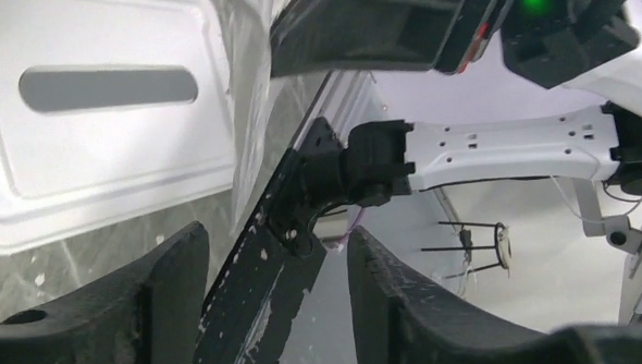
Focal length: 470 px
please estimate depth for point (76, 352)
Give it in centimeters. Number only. 6.3
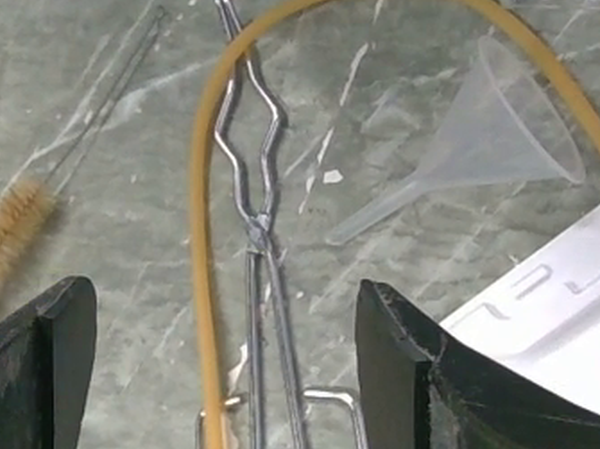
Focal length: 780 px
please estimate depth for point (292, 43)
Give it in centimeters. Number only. 36.9
